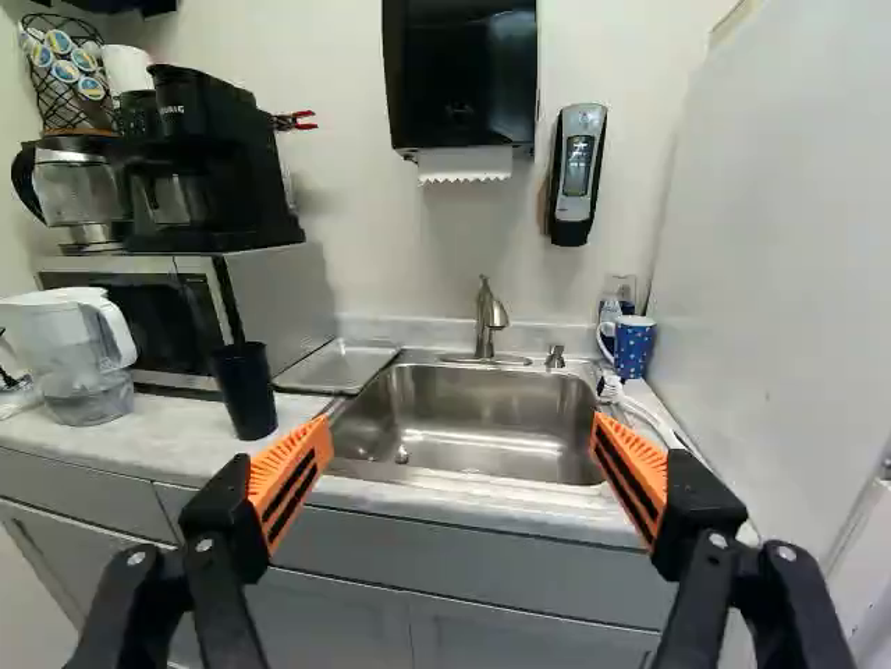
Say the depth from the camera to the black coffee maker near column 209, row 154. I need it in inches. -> That's 27.1 in.
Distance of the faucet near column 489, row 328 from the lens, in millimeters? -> About 862 mm.
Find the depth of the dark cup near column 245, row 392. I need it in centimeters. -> Estimated at 58.3 cm.
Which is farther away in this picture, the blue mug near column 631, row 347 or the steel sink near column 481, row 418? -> The steel sink is the farther one.
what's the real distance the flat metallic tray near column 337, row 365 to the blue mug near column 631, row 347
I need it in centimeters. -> Approximately 75.8 cm.
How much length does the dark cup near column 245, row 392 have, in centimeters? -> 18.1 cm or so.
